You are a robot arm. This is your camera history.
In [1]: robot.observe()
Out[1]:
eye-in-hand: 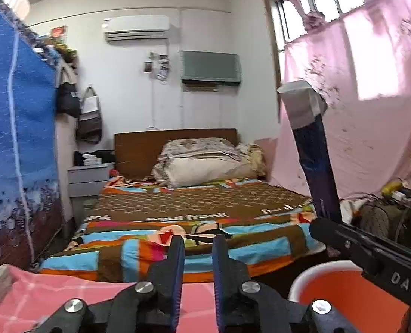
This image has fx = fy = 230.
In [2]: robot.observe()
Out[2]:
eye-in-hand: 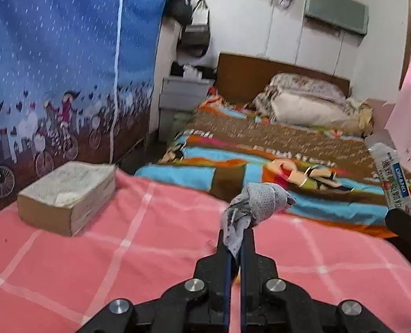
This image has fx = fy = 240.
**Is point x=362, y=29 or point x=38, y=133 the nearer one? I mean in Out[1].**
Point x=362, y=29.

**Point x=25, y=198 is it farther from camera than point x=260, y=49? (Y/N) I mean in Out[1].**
N.

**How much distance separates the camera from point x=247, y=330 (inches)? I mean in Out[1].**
~2.4 inches.

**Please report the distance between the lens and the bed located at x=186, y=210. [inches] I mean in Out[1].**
~48.9 inches.

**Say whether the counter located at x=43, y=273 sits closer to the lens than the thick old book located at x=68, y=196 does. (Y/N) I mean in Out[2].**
Y.

